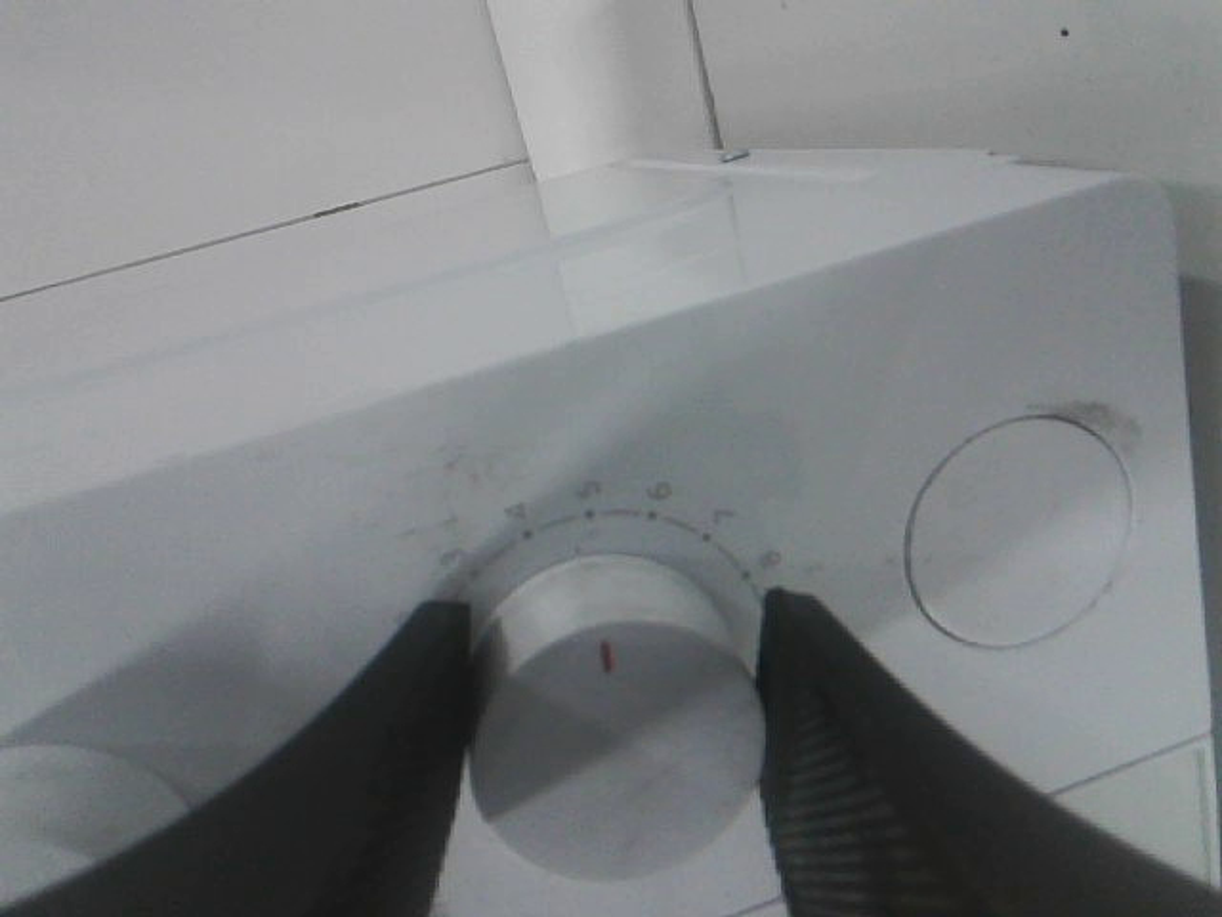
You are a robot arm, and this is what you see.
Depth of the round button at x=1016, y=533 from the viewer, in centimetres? 14 centimetres.
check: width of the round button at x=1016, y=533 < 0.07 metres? Yes.
